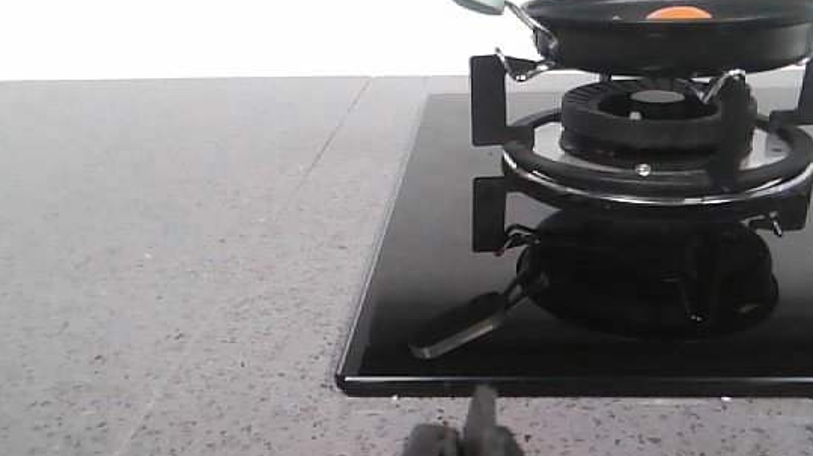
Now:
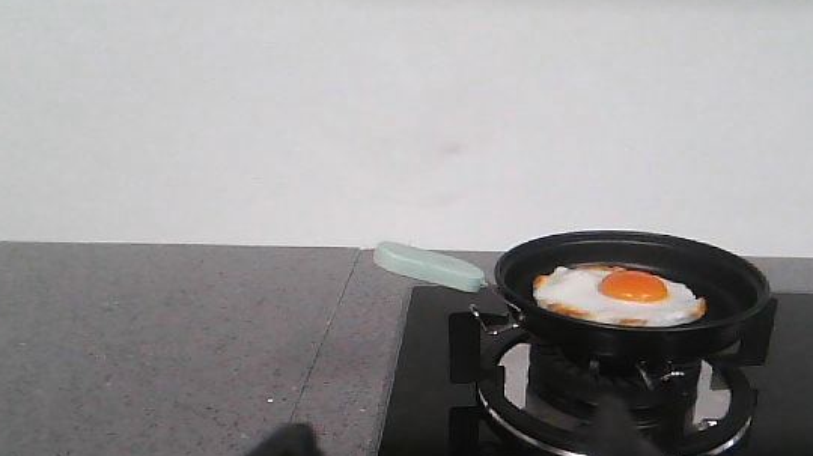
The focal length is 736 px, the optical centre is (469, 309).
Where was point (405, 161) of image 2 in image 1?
out of view
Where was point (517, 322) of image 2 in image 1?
[548, 59]
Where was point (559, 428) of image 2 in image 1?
[599, 170]
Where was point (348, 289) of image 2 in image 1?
[359, 101]
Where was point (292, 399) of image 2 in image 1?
[300, 175]
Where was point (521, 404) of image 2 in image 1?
[555, 158]
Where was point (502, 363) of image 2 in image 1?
[530, 132]
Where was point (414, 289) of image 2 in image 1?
[431, 98]
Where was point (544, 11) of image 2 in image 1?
out of view
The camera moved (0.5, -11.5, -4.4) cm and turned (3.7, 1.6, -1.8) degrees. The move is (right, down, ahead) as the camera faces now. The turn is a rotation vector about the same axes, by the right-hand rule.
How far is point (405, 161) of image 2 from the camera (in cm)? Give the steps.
Match in image 1: out of view, so can't triangulate
Estimated depth ~ 70.5 cm
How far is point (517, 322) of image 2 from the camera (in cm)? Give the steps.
Match in image 1: (548, 59)
Lens distortion: small
Without the rotation = (548, 59) rotated by (-3.7, -1.6, 1.8) degrees = (533, 114)
Shift in y = 114 - 322 = -208 px
Pixels from centre = 114 - 309 = -195 px
Depth = (focal length * move down - pixels from centre * move ahead) / shift = (736 * (-11.5) - (-195) * (-4.4)) / (-208) = (-8464 - 858) / (-208) = -9322 / (-208) = 44.8 cm
